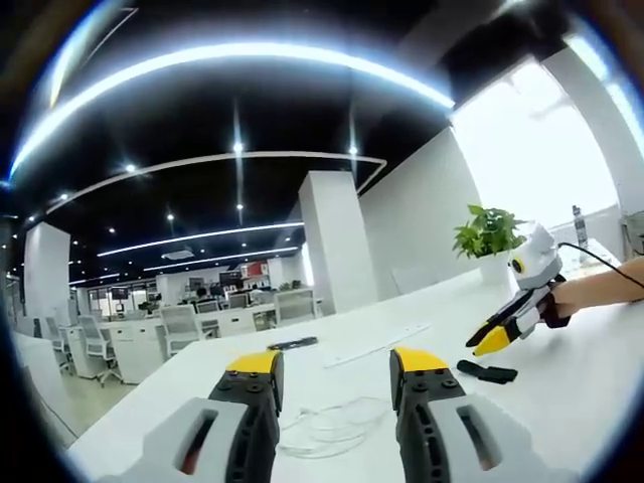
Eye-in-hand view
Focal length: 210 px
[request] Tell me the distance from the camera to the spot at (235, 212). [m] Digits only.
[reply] 3.88
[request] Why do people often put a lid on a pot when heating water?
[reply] A lid keeps the heat in, so the water boils faster.
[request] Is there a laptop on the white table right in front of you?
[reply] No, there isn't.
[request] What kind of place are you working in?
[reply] You are in a large open office with desks and chairs.
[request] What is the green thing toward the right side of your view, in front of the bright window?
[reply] It is a leafy green plant.
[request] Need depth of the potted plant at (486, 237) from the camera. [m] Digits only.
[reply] 0.70
